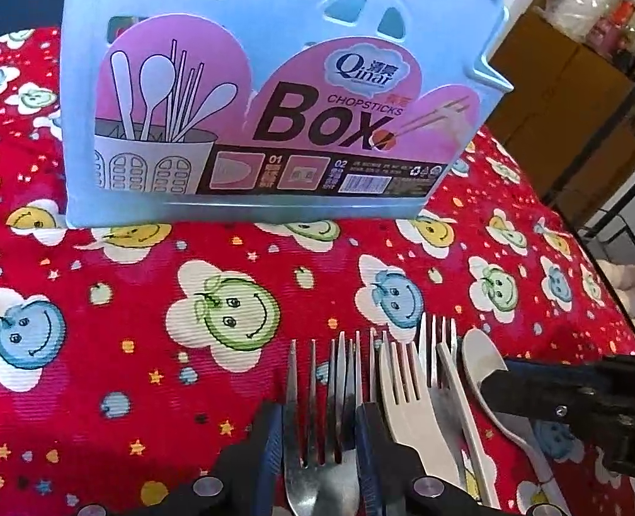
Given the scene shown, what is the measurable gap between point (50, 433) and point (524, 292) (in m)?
0.24

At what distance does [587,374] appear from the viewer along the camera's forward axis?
0.478 ft

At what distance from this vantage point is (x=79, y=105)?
0.343ft

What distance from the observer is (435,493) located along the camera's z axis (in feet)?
0.22

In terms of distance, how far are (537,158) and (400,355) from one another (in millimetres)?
954

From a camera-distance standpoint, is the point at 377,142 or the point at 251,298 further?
the point at 377,142

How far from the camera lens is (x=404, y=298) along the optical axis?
0.17m

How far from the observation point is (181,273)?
129 mm

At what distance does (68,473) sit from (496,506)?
151 millimetres

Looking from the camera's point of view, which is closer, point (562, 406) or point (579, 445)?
point (562, 406)

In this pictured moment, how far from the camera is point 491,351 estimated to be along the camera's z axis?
0.17 meters

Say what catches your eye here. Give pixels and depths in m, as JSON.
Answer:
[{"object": "metal fork", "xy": [319, 465], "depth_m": 0.111}, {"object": "red smiley-flower cloth", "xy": [79, 353], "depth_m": 0.101}, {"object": "white plastic fork", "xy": [406, 411], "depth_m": 0.131}, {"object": "cream spoon", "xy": [482, 353], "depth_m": 0.164}]

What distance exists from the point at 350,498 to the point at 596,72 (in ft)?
3.47

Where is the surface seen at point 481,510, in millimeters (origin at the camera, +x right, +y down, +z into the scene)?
(35, 51, 63)

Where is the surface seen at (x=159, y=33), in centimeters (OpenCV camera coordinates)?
(-4.5, -6.7, 9.4)

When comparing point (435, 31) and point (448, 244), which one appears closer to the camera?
point (435, 31)

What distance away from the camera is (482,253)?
21.1 cm

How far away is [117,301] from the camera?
0.11 m
